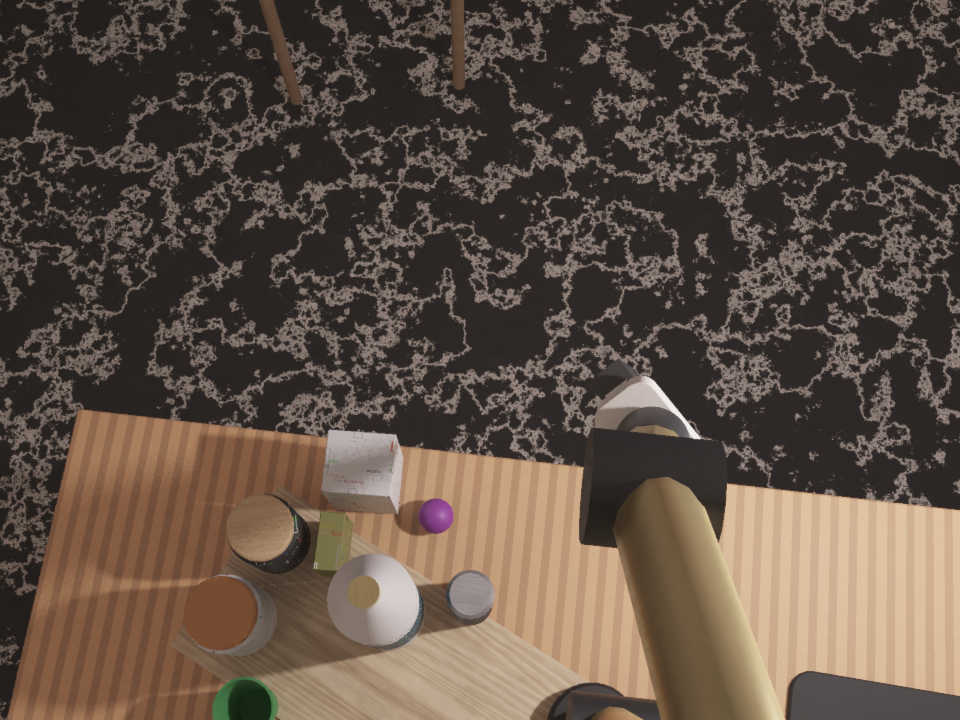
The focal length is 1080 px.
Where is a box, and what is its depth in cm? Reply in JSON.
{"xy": [332, 543], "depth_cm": 123.6}
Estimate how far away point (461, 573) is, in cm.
118.3
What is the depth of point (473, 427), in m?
2.291
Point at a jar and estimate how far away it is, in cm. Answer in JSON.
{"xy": [230, 615], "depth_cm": 118.1}
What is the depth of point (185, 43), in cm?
255.6
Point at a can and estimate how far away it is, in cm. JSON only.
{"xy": [470, 597], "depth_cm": 117.4}
